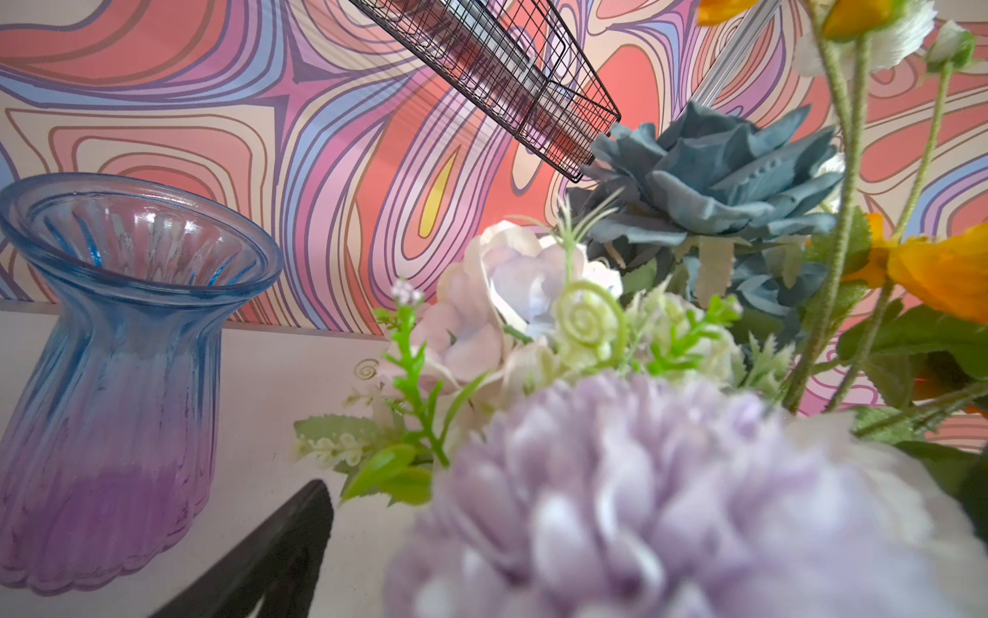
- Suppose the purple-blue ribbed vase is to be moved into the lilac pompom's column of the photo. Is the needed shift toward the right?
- yes
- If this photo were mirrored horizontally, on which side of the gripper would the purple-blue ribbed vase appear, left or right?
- right
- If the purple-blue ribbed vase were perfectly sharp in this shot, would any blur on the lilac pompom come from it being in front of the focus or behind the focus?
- in front of the focus
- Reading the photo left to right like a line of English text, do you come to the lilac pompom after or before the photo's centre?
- after
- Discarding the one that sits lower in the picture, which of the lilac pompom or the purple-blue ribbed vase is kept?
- the purple-blue ribbed vase
